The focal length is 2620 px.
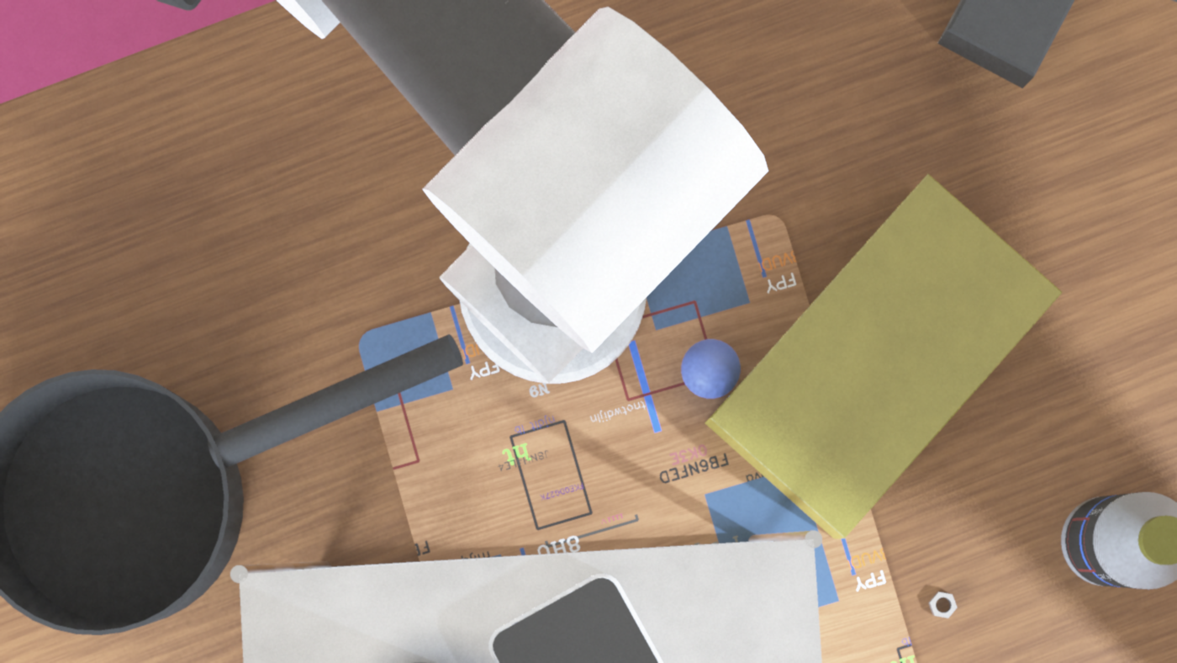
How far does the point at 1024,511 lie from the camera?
5.812ft

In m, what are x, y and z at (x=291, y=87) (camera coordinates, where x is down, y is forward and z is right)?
(-0.167, 1.794, -0.204)

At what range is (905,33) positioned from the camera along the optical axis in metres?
1.798

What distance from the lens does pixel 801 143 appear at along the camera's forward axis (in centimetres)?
179.2

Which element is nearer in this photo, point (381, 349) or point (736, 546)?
point (736, 546)

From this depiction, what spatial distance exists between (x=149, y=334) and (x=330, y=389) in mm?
177

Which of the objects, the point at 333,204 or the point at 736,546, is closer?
the point at 736,546

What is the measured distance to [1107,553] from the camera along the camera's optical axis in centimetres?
163.5

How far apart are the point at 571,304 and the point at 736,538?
758mm

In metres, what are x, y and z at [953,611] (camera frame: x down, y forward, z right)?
(0.188, 1.757, 0.245)

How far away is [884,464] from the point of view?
1.700 meters

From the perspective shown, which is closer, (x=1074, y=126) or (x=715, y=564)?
(x=715, y=564)

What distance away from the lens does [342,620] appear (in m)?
1.320

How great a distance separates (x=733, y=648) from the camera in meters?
1.319

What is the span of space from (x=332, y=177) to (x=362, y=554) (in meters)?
0.258

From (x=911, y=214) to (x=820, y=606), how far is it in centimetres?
27.2

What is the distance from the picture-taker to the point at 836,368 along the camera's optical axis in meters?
1.705
